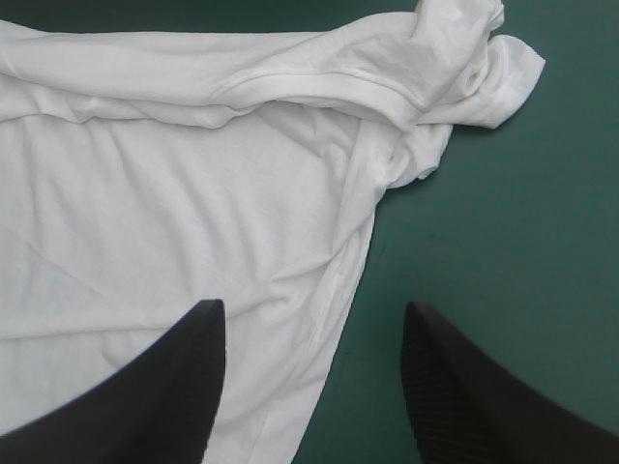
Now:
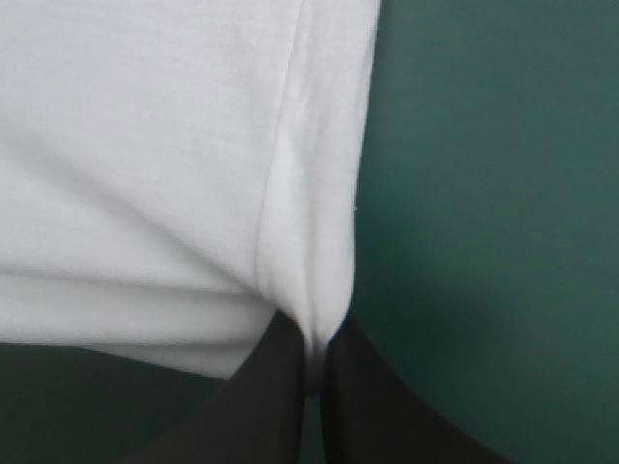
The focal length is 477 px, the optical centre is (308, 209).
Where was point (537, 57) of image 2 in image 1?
[515, 295]
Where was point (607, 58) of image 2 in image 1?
[551, 300]
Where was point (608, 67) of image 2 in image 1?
[552, 304]
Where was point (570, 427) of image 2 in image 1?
out of view
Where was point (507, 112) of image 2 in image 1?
[500, 321]
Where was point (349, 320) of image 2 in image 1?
on the gripper
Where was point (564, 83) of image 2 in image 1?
[529, 310]
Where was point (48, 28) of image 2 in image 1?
[275, 256]
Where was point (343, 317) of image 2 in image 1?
on the gripper
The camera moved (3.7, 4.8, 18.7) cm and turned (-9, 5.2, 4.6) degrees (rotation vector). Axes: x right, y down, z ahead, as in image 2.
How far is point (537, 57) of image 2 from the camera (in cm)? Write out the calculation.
Match in image 1: (515, 295)
Lens distortion: small
Without the rotation = (515, 295) rotated by (9, -5.2, -4.6) degrees = (466, 203)
Disparity in y = 203 - 57 = 146 px
Pixels from centre = 203 - 209 = -6 px
Depth = (focal length × move down - pixels from centre × move ahead) / disparity = (477 × 4.8 - (-6) × 18.7) / 146 = (2289.6 - (-112.2)) / 146 = 2401.8 / 146 = 16.5 cm
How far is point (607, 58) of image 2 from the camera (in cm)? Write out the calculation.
Match in image 1: (551, 300)
Lens distortion: small
Without the rotation = (551, 300) rotated by (9, -5.2, -4.6) degrees = (499, 205)
Disparity in y = 205 - 58 = 147 px
Pixels from centre = 205 - 209 = -4 px
Depth = (focal length × move down - pixels from centre × move ahead) / disparity = (477 × 4.8 - (-4) × 18.7) / 147 = (2289.6 - (-74.8)) / 147 = 2364.4 / 147 = 16.1 cm
